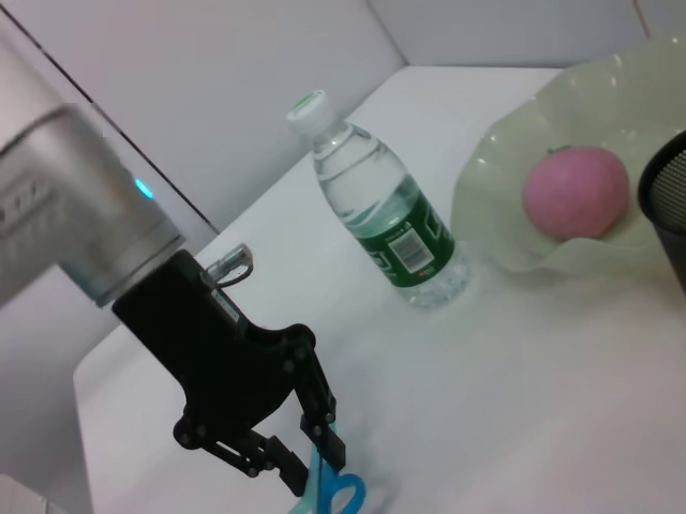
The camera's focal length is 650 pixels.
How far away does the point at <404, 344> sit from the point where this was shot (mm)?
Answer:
approx. 479 mm
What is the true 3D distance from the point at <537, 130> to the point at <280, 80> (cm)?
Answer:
approx. 44.1 cm
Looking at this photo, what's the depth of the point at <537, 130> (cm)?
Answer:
approx. 50.2 cm
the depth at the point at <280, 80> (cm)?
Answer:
approx. 85.1 cm
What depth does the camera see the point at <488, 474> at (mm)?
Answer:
approx. 360 mm
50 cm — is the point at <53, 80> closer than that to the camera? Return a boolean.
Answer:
false
